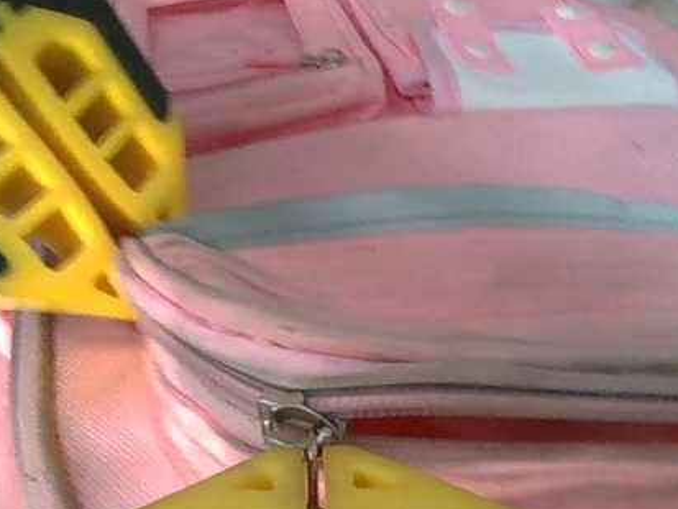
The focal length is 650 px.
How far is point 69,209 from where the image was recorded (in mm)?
125

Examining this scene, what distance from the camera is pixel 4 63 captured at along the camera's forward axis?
0.114 m

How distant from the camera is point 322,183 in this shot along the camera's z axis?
195 mm

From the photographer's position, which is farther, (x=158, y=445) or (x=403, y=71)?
(x=403, y=71)

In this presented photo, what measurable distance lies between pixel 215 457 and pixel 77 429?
33 mm

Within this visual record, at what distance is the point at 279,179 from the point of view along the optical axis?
0.195 meters

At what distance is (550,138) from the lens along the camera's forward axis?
0.217 m

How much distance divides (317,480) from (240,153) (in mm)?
141

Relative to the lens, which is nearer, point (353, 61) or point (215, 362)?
point (215, 362)

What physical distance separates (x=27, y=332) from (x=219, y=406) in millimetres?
57

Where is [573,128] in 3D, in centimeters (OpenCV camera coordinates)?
(7.9, -4.3, 22.2)

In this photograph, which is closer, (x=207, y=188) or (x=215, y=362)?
(x=215, y=362)

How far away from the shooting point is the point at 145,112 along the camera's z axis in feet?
0.446

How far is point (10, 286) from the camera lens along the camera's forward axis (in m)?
0.119

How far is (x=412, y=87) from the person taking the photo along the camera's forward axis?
238 millimetres

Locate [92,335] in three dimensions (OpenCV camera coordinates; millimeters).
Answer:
(-58, 19, 148)

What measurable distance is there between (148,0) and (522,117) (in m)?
0.188

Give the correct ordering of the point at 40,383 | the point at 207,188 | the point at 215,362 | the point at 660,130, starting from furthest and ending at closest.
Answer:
the point at 660,130
the point at 207,188
the point at 40,383
the point at 215,362

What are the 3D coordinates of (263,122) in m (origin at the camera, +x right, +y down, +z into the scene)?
(-0.027, -0.047, 0.227)

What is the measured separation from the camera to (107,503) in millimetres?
124

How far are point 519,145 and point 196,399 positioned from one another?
140mm

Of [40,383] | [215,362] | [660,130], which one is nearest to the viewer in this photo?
[215,362]

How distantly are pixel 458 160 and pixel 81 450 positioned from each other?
13.8 cm
